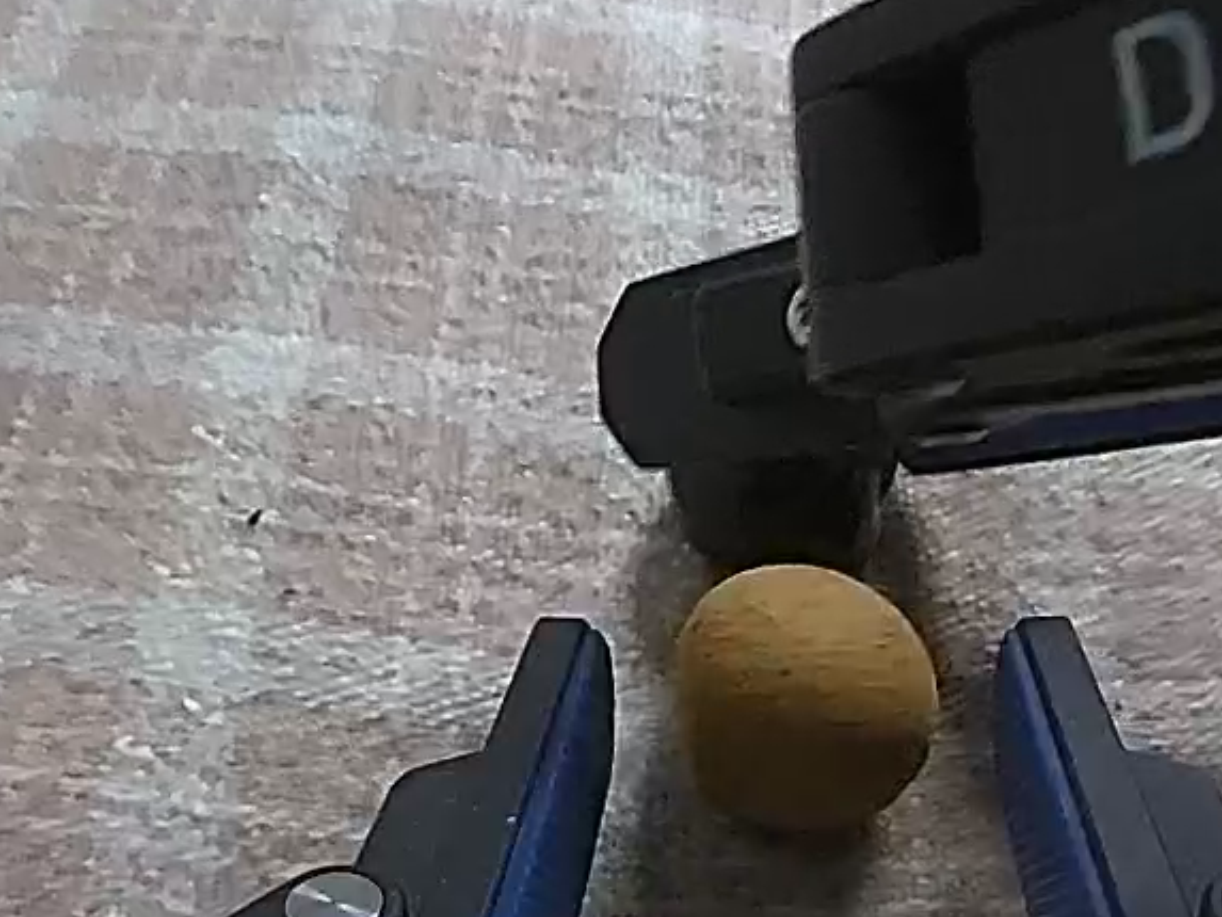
Q1. What's the yellow-green fruit at (800, 685)'s width? In centimetres, please.
A1. 2.5

Q2. Estimate the distance between the camera and the yellow-green fruit at (800, 685). In centimetres, please.
A2. 11.8

